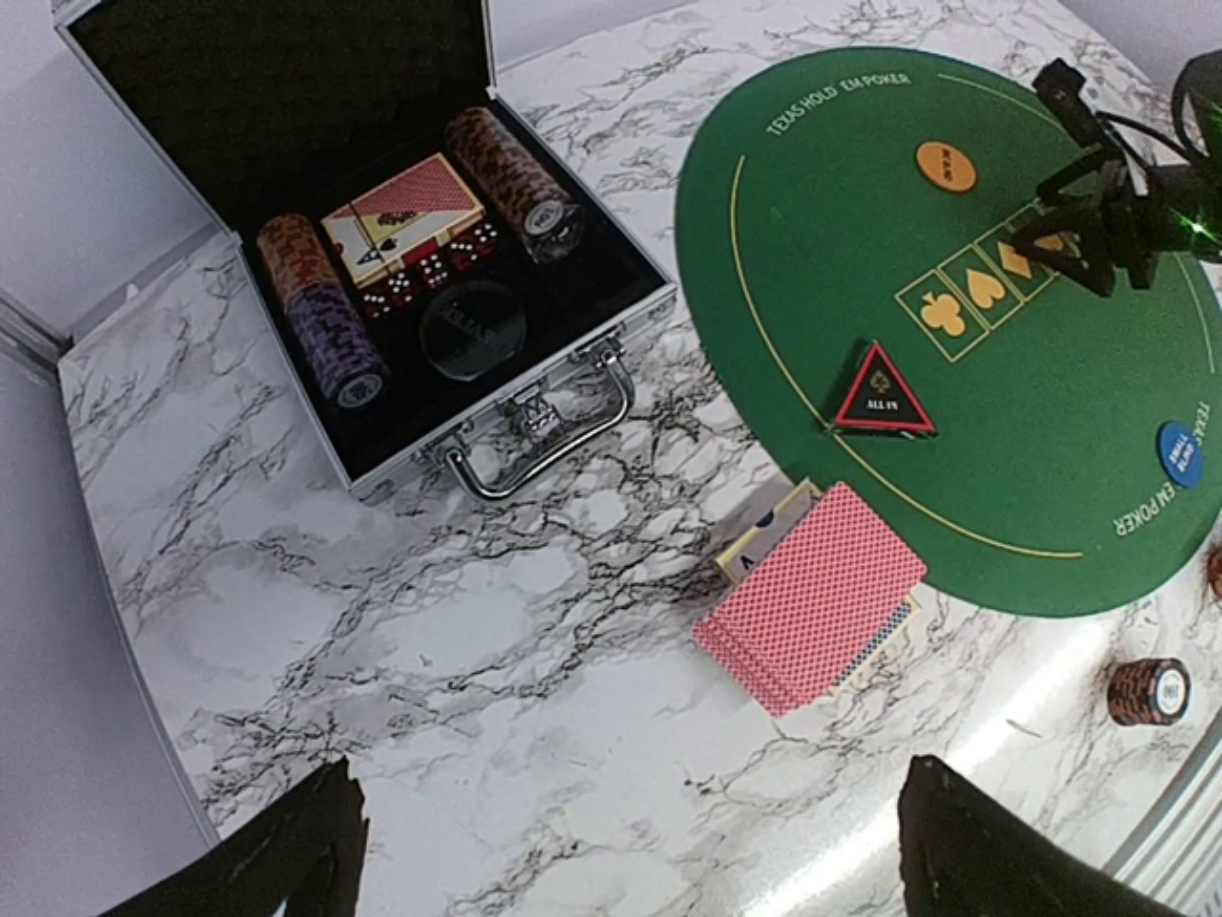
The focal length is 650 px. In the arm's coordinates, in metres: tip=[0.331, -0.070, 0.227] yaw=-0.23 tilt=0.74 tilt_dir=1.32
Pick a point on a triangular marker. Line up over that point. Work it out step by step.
Triangular marker: at (881, 405)
Spot straight below the gripper: (624, 714)
Error right in the image ≈ 0.145 m
Error up in the image ≈ 0.159 m
Image right, in the arm's axes = (cos(yaw), sin(yaw)) = (cos(-0.23), sin(-0.23)) = (0.974, -0.228)
Image up, in the arm's axes = (-sin(yaw), cos(yaw)) = (0.228, 0.974)
Move = error right · image right + error up · image up = 0.145 · (0.974, -0.228) + 0.159 · (0.228, 0.974) = (0.177, 0.122) m
Goal = tip + move = (0.331, -0.070) + (0.177, 0.122) = (0.508, 0.052) m
Distance to move = √(0.177² + 0.122²) = 0.215 m
Lined up already (within 0.02 m)? 0.215 ≥ 0.02, so no
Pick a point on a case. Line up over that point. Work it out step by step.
Case: at (281, 106)
Spot straight below the gripper: (624, 714)
Error right in the image ≈ -0.189 m
Error up in the image ≈ 0.307 m
Image right, in the arm's axes = (cos(yaw), sin(yaw)) = (cos(-0.23), sin(-0.23)) = (0.974, -0.228)
Image up, in the arm's axes = (-sin(yaw), cos(yaw)) = (0.228, 0.974)
Move = error right · image right + error up · image up = -0.189 · (0.974, -0.228) + 0.307 · (0.228, 0.974) = (-0.114, 0.342) m
Goal = tip + move = (0.331, -0.070) + (-0.114, 0.342) = (0.217, 0.272) m
Distance to move = √((-0.114)² + 0.342²) = 0.360 m
Lined up already (within 0.02 m)? 0.360 ≥ 0.02, so no
